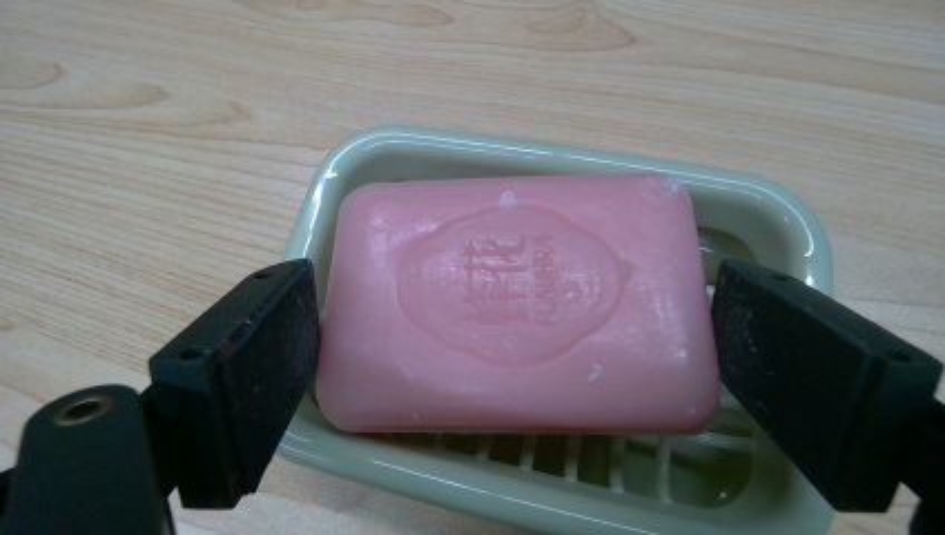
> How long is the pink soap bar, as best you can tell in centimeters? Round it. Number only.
7
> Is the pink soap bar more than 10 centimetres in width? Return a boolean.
false
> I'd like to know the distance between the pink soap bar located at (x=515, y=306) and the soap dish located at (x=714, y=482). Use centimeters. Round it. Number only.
6
